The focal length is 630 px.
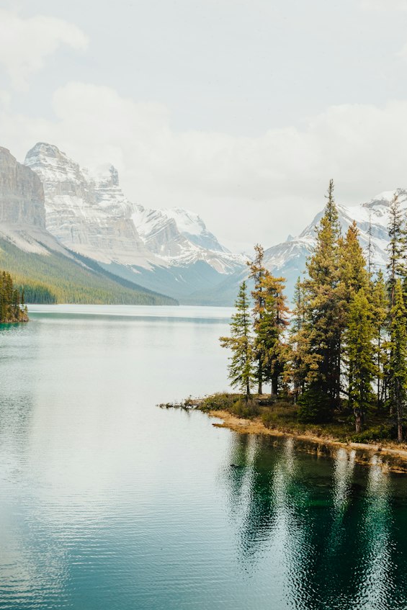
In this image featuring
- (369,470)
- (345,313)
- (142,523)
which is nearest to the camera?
(142,523)

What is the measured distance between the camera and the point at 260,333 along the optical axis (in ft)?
250

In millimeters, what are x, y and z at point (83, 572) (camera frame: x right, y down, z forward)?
(-5667, 12727, 32566)

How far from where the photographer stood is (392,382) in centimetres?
6729

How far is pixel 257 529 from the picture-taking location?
3949cm

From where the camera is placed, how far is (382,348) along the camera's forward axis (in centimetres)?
6334

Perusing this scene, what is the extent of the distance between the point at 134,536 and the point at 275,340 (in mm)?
40874

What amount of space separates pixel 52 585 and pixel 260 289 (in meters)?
49.3

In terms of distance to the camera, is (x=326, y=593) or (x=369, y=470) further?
(x=369, y=470)

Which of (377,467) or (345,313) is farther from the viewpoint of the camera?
(345,313)

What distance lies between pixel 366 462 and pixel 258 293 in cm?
2537

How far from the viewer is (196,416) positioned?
254ft

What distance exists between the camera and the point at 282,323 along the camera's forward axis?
75.9 meters

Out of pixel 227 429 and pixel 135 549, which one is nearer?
pixel 135 549

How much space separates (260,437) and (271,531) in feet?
93.1

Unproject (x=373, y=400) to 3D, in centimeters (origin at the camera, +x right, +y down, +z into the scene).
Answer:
(1909, 1062, 7088)

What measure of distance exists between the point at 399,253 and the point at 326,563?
131 feet

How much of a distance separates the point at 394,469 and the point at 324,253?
26.0 meters

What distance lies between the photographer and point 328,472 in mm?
52650

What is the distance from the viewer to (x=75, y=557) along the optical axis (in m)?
34.4

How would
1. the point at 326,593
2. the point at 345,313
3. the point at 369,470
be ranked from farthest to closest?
the point at 345,313
the point at 369,470
the point at 326,593

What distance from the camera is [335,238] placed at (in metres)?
71.8

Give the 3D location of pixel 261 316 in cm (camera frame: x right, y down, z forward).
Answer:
(710, 139, 7591)
